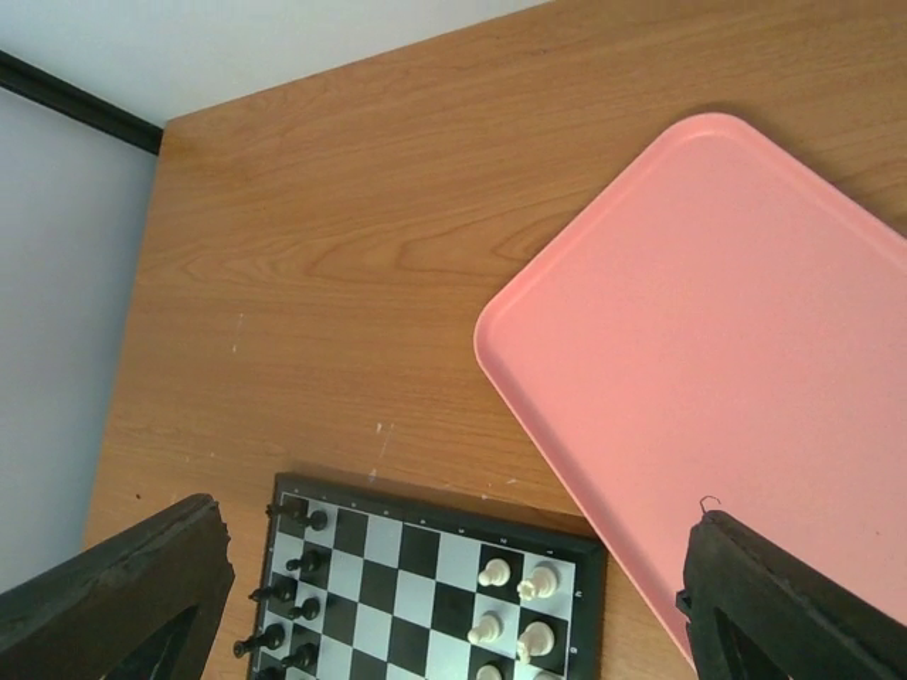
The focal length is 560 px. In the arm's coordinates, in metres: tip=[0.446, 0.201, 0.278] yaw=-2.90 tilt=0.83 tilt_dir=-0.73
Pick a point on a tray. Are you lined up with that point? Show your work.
Tray: at (700, 346)
Where the gripper would land, going straight down: (707, 483)
Offset right in the image ≈ 0.003 m
Offset up in the image ≈ 0.078 m
Image right, in the arm's axes = (cos(yaw), sin(yaw)) = (cos(-2.90), sin(-2.90)) = (-0.971, -0.239)
Image up, in the arm's axes = (-sin(yaw), cos(yaw)) = (0.239, -0.971)
Move = offset right * image right + offset up * image up = 0.003 * (-0.971, -0.239) + 0.078 * (0.239, -0.971) = (0.016, -0.076) m
Goal = tip + move = (0.446, 0.201) + (0.016, -0.076) = (0.462, 0.125) m
Distance to move = sqrt(0.016^2 + (-0.076)^2) = 0.078 m
Lined up (within 0.02 m)? 0.078 >= 0.02, so no
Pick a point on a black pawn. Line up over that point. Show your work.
Black pawn: at (272, 638)
Where the gripper would land, going straight down: (707, 483)
Offset right in the image ≈ -0.323 m
Offset up in the image ≈ -0.128 m
Image right, in the arm's axes = (cos(yaw), sin(yaw)) = (cos(-2.90), sin(-2.90)) = (-0.971, -0.239)
Image up, in the arm's axes = (-sin(yaw), cos(yaw)) = (0.239, -0.971)
Move = offset right * image right + offset up * image up = -0.323 * (-0.971, -0.239) + (-0.128) * (0.239, -0.971) = (0.283, 0.201) m
Goal = tip + move = (0.446, 0.201) + (0.283, 0.201) = (0.729, 0.402) m
Distance to move = sqrt(0.283^2 + 0.201^2) = 0.347 m
Lined up already (within 0.02 m)? 0.347 >= 0.02, so no
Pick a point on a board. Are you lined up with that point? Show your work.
Board: at (398, 594)
Where the gripper would land, going straight down: (707, 483)
Offset right in the image ≈ -0.204 m
Offset up in the image ≈ -0.081 m
Image right, in the arm's axes = (cos(yaw), sin(yaw)) = (cos(-2.90), sin(-2.90)) = (-0.971, -0.239)
Image up, in the arm's axes = (-sin(yaw), cos(yaw)) = (0.239, -0.971)
Move = offset right * image right + offset up * image up = -0.204 * (-0.971, -0.239) + (-0.081) * (0.239, -0.971) = (0.179, 0.127) m
Goal = tip + move = (0.446, 0.201) + (0.179, 0.127) = (0.625, 0.328) m
Distance to move = sqrt(0.179^2 + 0.127^2) = 0.219 m
Lined up (within 0.02 m)? 0.219 >= 0.02, so no
